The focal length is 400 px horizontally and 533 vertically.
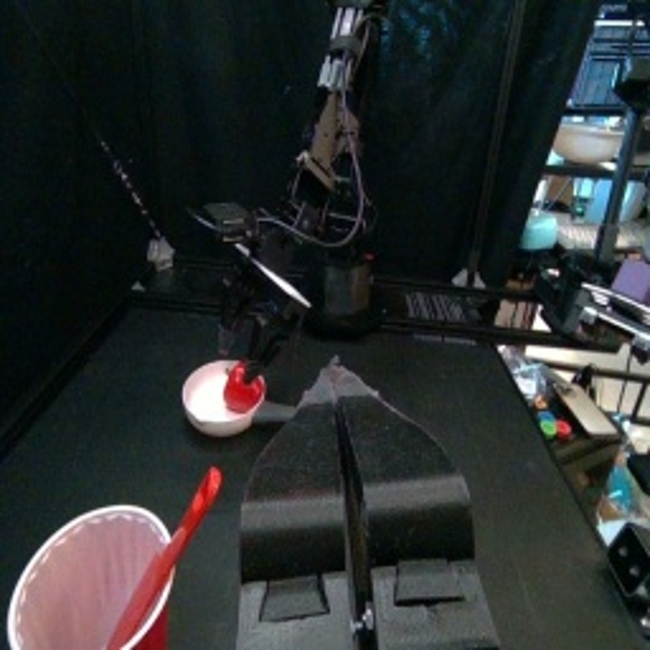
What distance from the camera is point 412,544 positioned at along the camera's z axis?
2.83 inches

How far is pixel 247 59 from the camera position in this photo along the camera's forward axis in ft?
3.076

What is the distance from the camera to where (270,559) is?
7.2 centimetres

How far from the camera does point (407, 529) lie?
0.072 metres

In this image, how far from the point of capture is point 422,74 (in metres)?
0.939

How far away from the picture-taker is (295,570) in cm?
7.2
